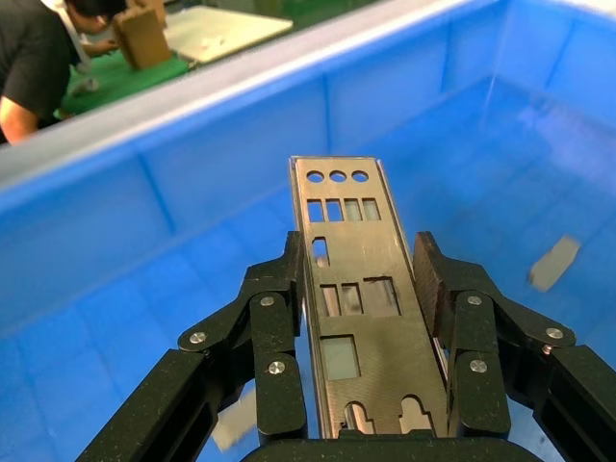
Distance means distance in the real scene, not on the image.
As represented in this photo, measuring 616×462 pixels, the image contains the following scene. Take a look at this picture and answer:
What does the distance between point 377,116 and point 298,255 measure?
0.620 feet

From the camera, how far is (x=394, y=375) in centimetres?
13.4

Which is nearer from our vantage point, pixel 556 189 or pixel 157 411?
pixel 157 411

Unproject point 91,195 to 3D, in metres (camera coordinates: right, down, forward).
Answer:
(-0.105, -0.017, 0.210)

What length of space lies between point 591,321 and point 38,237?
28.2cm

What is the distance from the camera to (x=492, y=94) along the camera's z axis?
1.142ft

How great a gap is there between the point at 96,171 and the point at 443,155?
22.4 centimetres

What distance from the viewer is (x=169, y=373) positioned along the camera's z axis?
0.314ft

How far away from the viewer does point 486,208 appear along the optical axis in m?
0.266

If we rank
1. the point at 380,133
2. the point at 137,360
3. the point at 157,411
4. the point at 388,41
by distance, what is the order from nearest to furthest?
the point at 157,411 < the point at 137,360 < the point at 388,41 < the point at 380,133

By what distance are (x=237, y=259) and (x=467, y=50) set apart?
24.6cm

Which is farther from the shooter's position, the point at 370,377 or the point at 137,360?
the point at 137,360

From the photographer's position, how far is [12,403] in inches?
7.96

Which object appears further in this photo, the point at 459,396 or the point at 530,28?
the point at 530,28

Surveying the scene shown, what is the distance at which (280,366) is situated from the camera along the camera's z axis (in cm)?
9.5

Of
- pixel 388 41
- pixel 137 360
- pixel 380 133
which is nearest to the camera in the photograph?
pixel 137 360

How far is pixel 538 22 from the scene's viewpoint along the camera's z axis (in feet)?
1.058

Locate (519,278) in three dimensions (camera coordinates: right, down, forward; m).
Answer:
(0.120, 0.027, 0.231)

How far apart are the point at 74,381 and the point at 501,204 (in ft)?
0.865

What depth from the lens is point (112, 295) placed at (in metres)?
0.237

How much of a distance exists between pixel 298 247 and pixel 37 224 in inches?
5.24

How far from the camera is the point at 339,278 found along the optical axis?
161mm

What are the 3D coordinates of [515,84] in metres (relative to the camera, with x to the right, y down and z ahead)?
(0.182, -0.129, 0.357)
